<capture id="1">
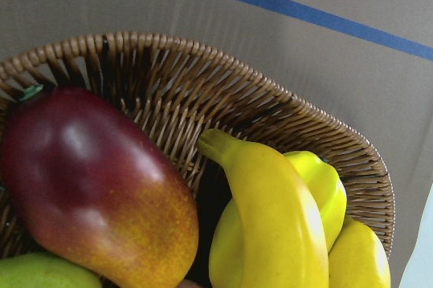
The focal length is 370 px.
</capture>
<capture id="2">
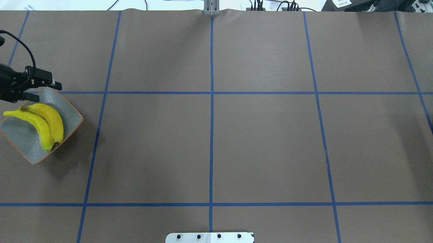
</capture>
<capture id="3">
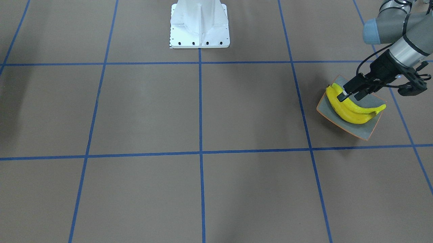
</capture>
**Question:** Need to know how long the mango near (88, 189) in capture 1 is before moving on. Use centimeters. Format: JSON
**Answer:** {"value_cm": 11.0}

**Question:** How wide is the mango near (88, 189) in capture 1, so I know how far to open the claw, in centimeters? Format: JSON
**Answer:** {"value_cm": 6.3}

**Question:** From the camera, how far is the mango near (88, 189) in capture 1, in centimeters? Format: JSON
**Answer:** {"value_cm": 15.2}

